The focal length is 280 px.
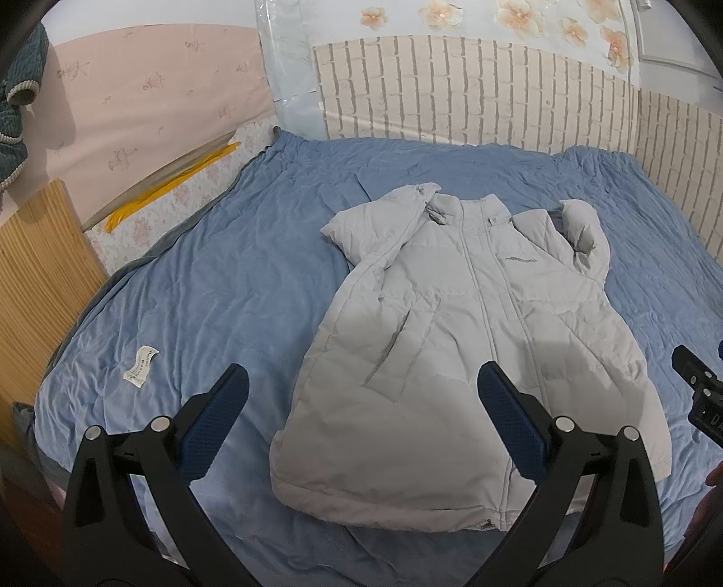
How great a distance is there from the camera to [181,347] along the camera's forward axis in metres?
0.41

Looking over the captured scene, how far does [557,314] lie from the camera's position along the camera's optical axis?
0.36 metres

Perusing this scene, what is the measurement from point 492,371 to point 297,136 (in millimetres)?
1501

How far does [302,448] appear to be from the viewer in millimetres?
205

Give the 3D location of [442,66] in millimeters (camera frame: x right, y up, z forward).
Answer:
(372, 991, 891)

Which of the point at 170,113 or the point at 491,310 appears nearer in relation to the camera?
the point at 491,310

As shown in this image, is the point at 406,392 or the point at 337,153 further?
the point at 337,153

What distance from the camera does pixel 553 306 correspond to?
37.3 cm

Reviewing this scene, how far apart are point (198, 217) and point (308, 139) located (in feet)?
2.69

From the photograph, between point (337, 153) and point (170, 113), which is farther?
point (337, 153)

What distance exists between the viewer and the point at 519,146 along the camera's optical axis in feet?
3.41

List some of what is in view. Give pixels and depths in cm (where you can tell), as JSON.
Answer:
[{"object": "blue bedspread", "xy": [217, 271], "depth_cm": 57.3}, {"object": "wooden board", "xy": [40, 271]}, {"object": "light grey padded jacket", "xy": [456, 324], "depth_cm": 35.5}, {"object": "white cloth label", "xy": [140, 367], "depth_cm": 36.2}, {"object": "yellow strip", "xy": [172, 185], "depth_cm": 69.5}]

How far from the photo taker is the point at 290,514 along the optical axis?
217 mm

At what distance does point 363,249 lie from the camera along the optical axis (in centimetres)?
48.3

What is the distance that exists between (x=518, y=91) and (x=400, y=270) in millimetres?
1150

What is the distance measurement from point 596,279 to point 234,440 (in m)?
0.65

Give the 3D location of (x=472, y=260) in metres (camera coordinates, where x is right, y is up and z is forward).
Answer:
(0.209, 0.055, 0.479)

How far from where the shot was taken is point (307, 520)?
21.2 centimetres
